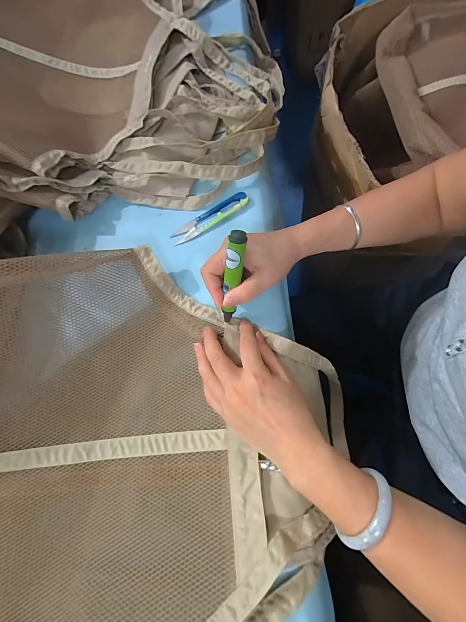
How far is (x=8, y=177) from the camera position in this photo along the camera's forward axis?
38.0 centimetres

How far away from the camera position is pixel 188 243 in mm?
389

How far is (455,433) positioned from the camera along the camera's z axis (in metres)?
0.314

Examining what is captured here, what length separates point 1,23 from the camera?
471 millimetres

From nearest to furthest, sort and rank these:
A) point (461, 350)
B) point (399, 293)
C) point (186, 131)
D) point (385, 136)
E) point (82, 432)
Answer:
point (461, 350), point (82, 432), point (186, 131), point (399, 293), point (385, 136)

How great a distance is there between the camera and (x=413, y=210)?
31.7 cm

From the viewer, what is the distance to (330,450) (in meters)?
0.258

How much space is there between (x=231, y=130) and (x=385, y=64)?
350 millimetres

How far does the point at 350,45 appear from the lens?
548 millimetres

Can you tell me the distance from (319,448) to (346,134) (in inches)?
18.06

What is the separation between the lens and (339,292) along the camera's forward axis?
0.534 meters

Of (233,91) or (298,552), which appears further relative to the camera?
(233,91)

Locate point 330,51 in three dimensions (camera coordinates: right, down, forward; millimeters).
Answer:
(185, -491, 499)

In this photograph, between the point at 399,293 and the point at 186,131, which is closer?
the point at 186,131

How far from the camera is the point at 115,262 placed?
34.0 cm

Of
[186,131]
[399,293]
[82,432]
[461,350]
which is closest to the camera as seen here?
[461,350]

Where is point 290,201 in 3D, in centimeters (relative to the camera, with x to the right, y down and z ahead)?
(26.5, -50.0, 123.5)

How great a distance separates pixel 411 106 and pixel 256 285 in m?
0.426

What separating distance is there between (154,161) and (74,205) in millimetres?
128

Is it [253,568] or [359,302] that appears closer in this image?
[253,568]

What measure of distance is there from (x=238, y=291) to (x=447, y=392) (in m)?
0.262

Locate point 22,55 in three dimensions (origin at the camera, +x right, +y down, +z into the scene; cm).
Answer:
(-33.0, -40.2, 43.5)

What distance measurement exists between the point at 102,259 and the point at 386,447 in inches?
18.51
